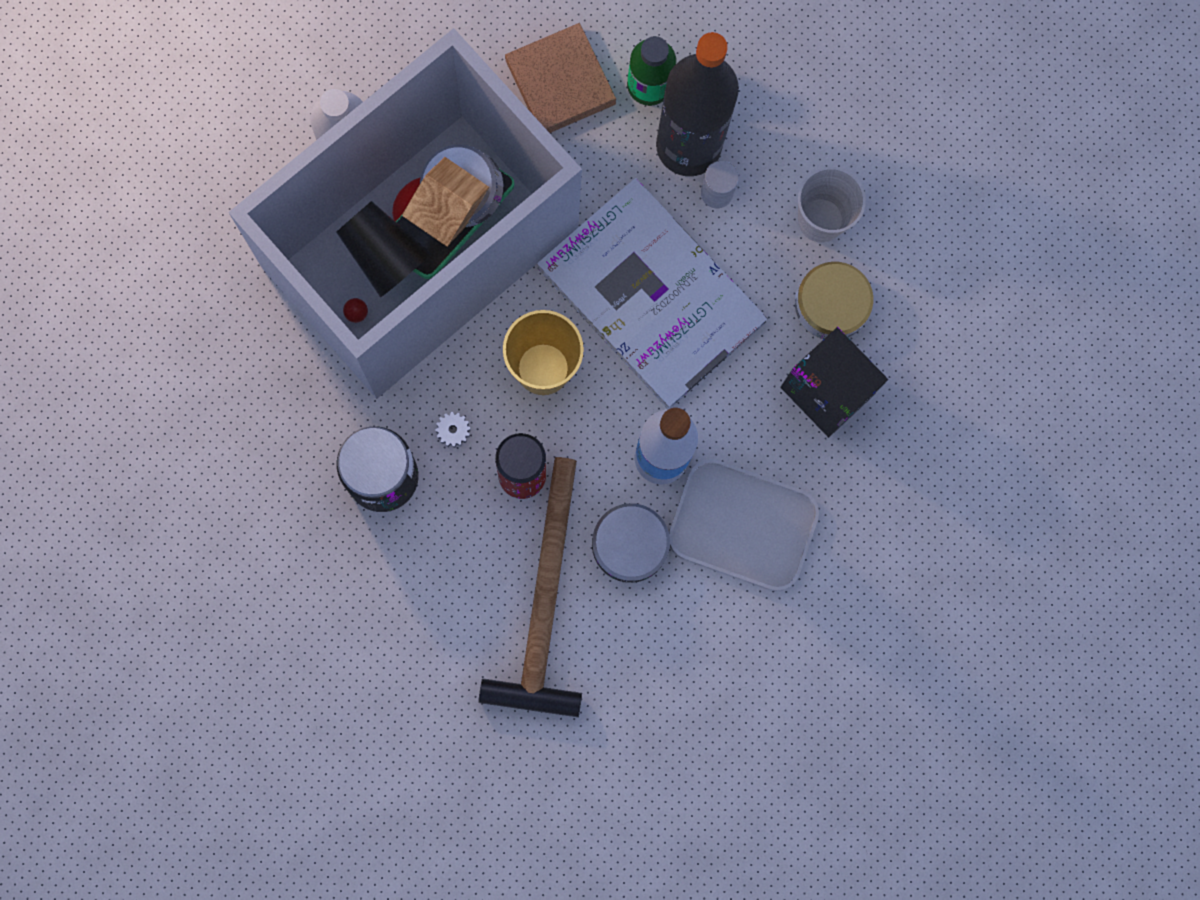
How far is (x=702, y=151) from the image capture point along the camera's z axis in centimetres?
200.7

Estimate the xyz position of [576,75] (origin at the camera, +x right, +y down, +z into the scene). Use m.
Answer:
(-0.027, -0.428, 2.087)

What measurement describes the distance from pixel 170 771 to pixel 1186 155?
4.401ft

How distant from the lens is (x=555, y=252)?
2.055 meters

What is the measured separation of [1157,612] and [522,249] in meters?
0.810

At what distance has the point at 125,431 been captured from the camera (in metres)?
2.029

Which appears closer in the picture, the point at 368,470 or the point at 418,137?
the point at 368,470

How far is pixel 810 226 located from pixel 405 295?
0.459 metres

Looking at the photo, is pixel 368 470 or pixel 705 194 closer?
pixel 368 470

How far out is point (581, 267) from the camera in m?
2.053

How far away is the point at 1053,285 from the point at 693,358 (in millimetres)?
425

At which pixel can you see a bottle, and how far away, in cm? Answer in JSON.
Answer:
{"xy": [650, 70], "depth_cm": 201.9}

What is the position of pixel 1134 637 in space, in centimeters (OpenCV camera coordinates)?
(59.3, 20.8, 202.6)

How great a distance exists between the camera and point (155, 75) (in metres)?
2.095

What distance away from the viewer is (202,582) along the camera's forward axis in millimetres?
2006

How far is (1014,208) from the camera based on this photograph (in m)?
2.100

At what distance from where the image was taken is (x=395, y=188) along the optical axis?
2079 millimetres
